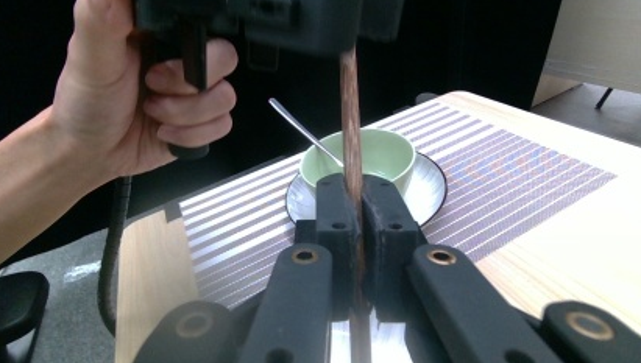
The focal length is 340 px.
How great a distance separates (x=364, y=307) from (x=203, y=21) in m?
0.131

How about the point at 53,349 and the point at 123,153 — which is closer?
the point at 123,153

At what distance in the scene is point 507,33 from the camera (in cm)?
128.3

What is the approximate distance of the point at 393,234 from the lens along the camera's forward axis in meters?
0.076

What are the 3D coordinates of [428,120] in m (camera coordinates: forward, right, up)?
(0.547, 0.174, 0.098)

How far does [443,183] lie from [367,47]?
1.285 metres

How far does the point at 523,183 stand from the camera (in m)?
0.387

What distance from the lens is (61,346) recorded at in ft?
3.521

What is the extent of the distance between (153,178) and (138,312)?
1.143 metres

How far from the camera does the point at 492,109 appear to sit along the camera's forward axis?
53.8 centimetres

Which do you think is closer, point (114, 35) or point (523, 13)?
point (114, 35)

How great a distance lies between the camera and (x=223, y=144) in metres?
1.422

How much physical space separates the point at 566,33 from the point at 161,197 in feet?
6.005

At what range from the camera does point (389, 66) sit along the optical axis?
160.1 cm

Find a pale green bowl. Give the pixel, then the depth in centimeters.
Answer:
(382, 156), 40.1 centimeters

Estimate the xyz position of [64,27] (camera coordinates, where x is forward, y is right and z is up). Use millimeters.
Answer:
(987, -749, 452)

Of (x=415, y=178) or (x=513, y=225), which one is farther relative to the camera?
(x=415, y=178)

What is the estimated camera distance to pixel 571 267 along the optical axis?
0.290 m
